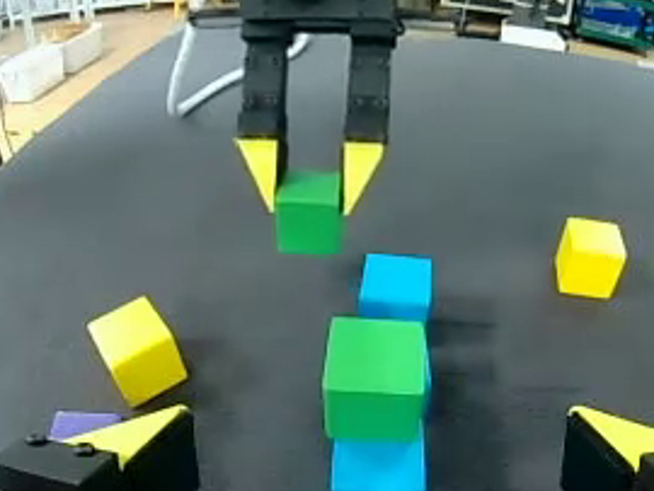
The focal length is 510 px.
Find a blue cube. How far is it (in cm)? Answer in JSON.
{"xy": [396, 284], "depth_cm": 22.3}
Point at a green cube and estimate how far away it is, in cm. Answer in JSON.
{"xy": [374, 361], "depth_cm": 15.2}
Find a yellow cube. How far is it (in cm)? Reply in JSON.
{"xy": [132, 337], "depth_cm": 18.5}
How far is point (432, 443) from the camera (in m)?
0.192
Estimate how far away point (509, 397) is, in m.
0.211
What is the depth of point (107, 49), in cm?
300.0
